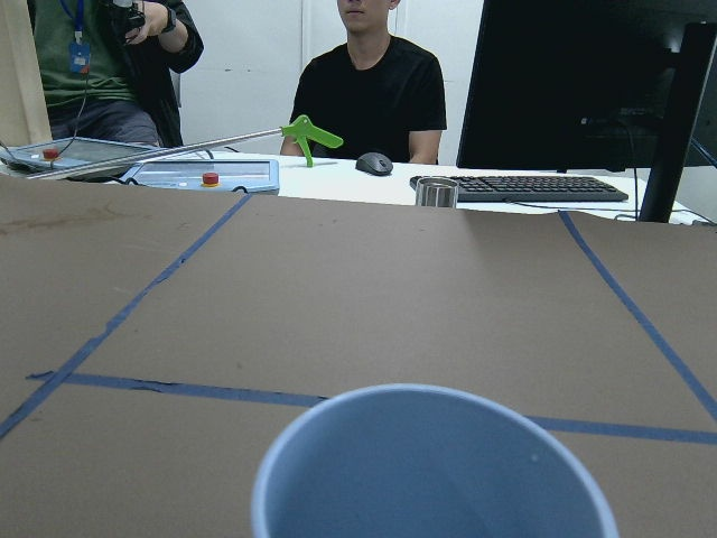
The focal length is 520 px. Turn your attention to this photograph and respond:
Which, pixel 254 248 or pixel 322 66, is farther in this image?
pixel 322 66

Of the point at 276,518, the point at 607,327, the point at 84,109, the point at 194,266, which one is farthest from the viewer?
the point at 84,109

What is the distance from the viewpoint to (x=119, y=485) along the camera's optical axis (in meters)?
0.24

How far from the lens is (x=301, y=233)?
0.56 m

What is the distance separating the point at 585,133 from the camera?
73.3 centimetres

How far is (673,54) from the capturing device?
27.45 inches

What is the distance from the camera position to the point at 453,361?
1.150ft

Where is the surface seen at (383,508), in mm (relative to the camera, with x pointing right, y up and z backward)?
(7, -74, -160)

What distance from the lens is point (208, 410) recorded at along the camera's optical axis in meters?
0.29

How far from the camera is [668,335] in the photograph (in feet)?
1.30

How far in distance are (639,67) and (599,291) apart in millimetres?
414

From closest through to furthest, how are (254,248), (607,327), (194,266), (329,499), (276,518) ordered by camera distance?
1. (276,518)
2. (329,499)
3. (607,327)
4. (194,266)
5. (254,248)

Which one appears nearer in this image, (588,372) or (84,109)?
(588,372)

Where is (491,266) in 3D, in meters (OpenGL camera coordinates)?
(0.128, 0.001, -0.503)

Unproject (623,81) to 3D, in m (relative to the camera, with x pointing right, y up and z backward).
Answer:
(0.361, 0.255, -0.708)

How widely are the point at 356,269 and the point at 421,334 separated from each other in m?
0.12

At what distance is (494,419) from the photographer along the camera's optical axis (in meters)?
0.14

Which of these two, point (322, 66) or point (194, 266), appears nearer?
point (194, 266)

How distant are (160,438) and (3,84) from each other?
53.36 inches

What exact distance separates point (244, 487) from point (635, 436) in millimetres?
215

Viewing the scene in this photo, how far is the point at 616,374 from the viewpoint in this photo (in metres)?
0.35

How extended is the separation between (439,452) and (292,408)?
0.532 feet

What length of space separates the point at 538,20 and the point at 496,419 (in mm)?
639
